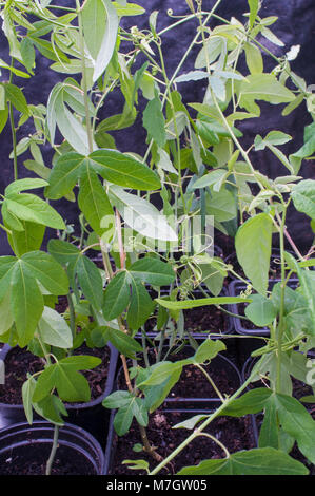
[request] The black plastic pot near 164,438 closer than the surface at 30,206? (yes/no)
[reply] No.
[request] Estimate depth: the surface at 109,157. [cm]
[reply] 36.4 cm.
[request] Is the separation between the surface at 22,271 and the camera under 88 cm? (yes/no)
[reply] Yes.
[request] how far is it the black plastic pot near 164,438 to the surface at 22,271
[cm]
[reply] 22.5 cm.
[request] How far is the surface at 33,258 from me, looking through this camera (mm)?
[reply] 385 mm.
